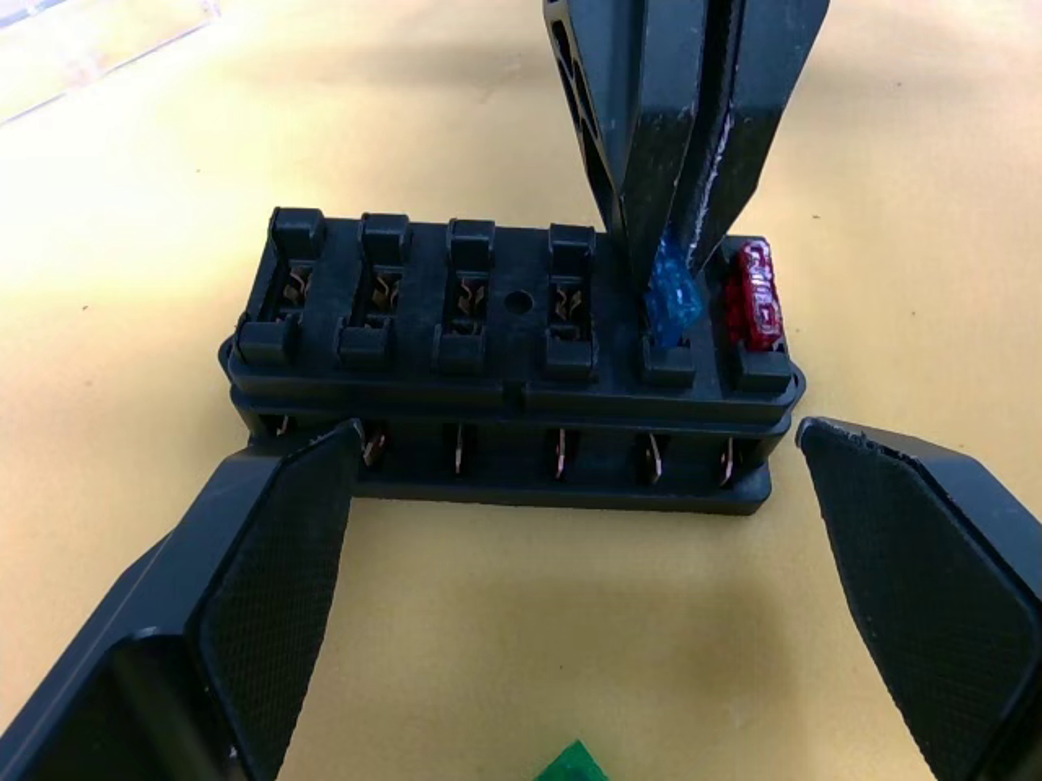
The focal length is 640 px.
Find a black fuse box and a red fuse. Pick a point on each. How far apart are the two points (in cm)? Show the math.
Black fuse box: at (497, 365), depth ≈ 10.3 cm
Red fuse: at (754, 309), depth ≈ 10.2 cm
Gap in the image plane ≈ 4.2 cm
Depth gap = 10.3 − 10.2 = 0.1 cm
Total distance = √(gap in the image plane² + depth gap²) = √(4.2² + 0.1²) = 4.2 cm
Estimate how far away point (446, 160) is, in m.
0.166
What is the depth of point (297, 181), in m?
0.163
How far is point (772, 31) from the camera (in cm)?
8.0
